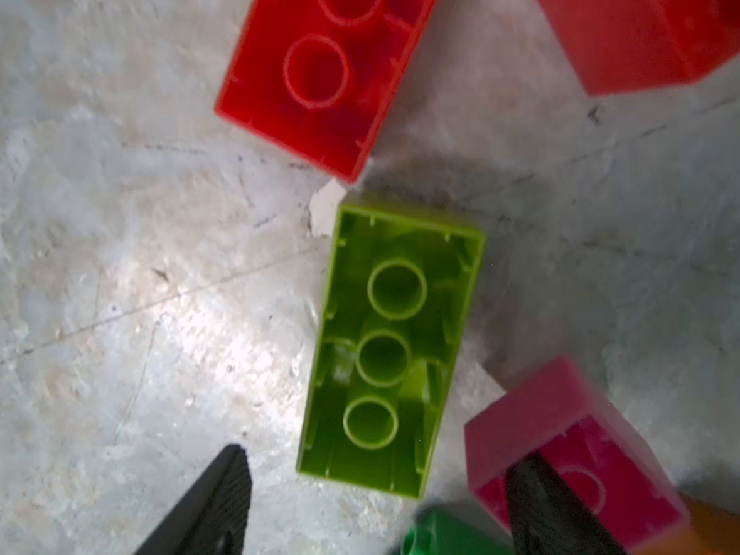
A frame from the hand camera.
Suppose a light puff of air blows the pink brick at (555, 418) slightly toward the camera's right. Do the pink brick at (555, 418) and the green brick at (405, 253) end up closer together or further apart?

Further apart

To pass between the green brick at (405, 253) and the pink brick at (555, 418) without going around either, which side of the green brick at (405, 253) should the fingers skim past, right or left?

Right

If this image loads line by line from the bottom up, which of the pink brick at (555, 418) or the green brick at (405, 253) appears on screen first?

The pink brick

